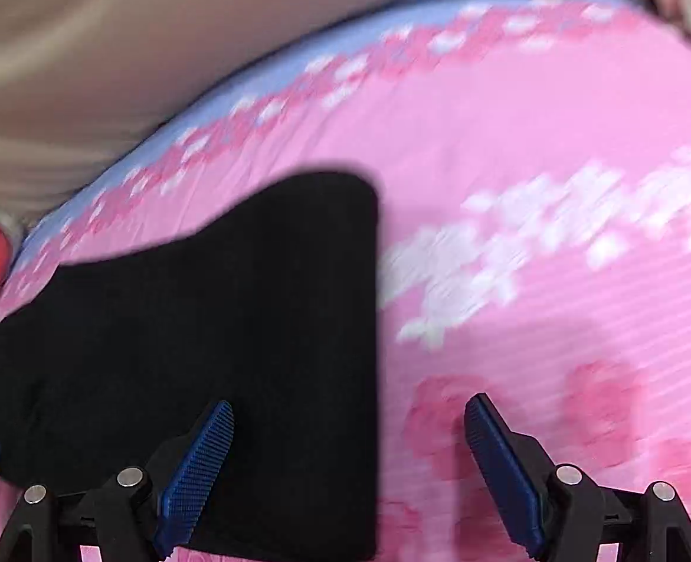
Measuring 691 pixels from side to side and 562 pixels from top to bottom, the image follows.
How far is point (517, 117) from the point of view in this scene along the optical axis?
7.89 inches

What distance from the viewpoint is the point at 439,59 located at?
0.28m

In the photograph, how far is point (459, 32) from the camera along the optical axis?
301mm

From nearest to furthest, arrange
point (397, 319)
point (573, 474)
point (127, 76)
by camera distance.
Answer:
1. point (573, 474)
2. point (397, 319)
3. point (127, 76)

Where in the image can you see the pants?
(241, 336)

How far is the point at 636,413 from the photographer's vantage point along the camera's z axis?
0.09m

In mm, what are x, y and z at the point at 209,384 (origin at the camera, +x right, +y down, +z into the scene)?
(-63, 47, 156)

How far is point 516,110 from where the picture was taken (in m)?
0.20

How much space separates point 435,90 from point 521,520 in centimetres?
28.0

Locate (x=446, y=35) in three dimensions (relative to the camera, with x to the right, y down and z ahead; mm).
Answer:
(103, -258, 306)

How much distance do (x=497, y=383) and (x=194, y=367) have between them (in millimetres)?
137

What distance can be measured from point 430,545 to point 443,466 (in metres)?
0.03

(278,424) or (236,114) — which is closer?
(278,424)

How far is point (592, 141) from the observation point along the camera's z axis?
167 mm

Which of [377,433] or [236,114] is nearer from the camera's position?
[377,433]

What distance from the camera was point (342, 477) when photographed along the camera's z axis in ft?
0.38

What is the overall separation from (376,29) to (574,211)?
356mm

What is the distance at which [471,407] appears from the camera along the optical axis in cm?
10.7
